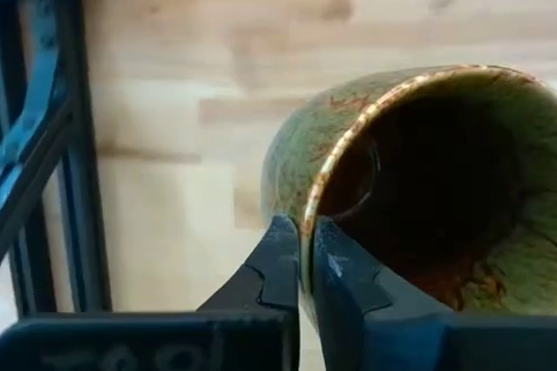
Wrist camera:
Along the gripper's pointing direction, the black frame rail located at (61, 158) lies ahead of the fingertips by 15cm.
In this image, the black frame rail located at (61, 158) sits on the gripper's left.
